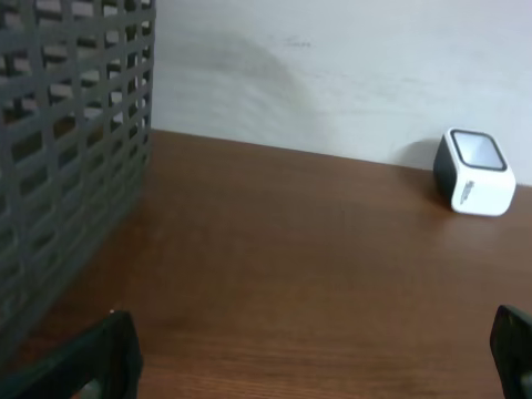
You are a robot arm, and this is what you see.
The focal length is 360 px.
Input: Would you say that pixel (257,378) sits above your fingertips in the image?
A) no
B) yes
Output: A
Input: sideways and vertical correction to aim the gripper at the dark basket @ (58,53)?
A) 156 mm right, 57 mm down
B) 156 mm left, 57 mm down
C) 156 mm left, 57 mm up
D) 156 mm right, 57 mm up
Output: C
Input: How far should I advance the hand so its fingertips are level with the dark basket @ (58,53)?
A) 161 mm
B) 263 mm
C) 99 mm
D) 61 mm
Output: A
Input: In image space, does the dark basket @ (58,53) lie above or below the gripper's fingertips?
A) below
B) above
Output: B
